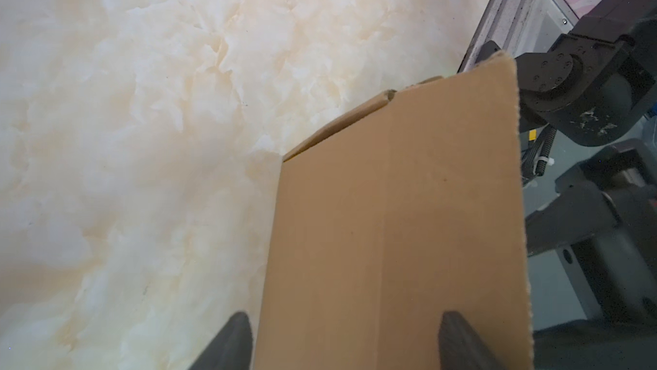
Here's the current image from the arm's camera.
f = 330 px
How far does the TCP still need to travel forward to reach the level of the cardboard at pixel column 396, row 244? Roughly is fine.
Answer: 3 centimeters
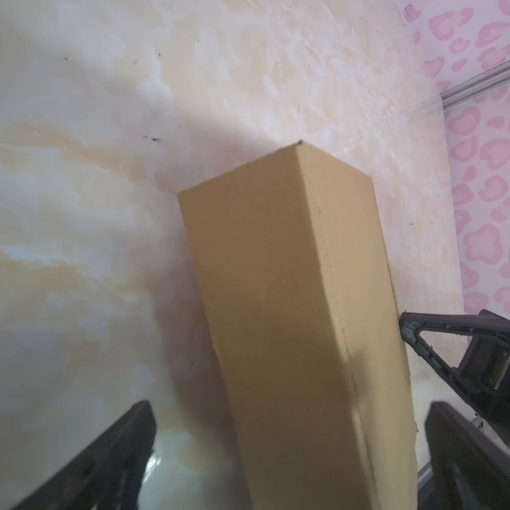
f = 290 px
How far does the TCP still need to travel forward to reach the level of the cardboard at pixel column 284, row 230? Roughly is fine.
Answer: 2 centimeters
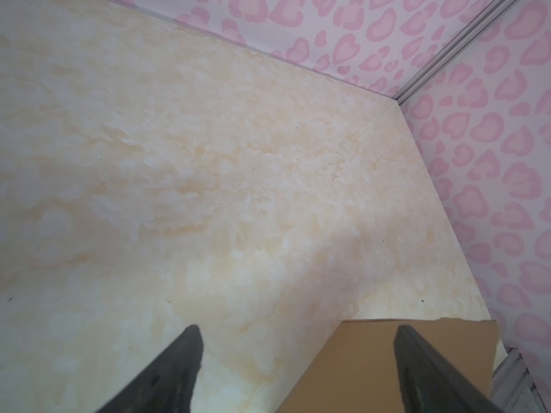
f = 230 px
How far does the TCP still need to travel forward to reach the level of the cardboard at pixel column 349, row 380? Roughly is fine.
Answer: 7 centimeters
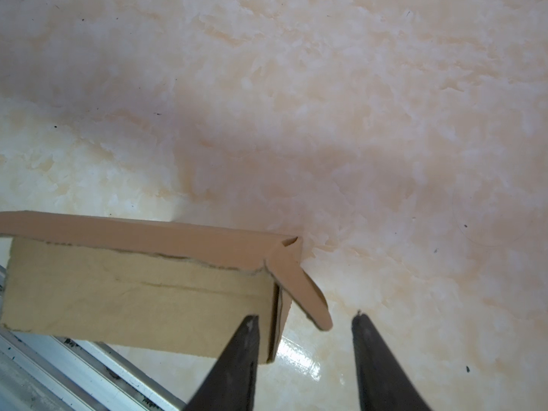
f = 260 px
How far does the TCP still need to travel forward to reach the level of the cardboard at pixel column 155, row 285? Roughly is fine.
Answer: 3 centimeters
